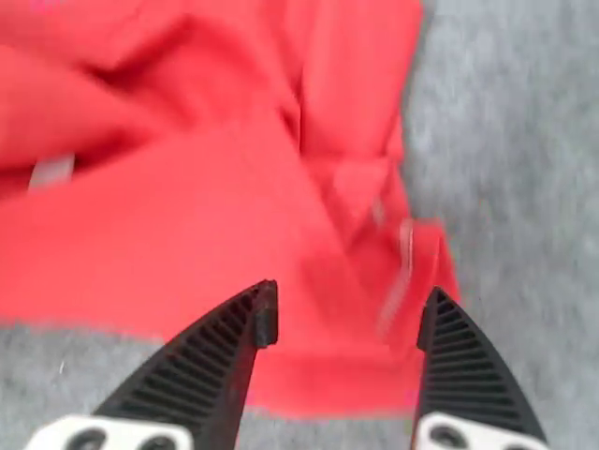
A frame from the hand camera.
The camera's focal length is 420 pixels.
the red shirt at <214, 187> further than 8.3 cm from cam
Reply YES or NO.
YES
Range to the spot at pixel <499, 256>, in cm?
20 cm
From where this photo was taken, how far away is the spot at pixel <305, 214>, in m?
0.18 m
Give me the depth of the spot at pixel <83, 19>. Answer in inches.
6 in
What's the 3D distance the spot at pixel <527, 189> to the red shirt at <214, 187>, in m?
0.14 m
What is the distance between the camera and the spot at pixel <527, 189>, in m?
0.19 m
